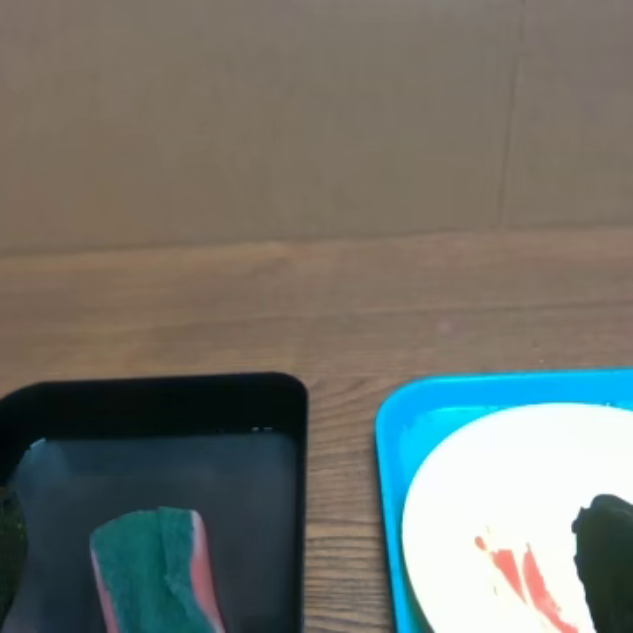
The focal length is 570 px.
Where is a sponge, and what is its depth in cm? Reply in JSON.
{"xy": [157, 567], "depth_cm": 24.4}
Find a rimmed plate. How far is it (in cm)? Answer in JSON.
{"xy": [565, 484], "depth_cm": 29.5}
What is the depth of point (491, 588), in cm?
24.9
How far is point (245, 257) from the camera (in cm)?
58.3
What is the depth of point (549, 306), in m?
0.457
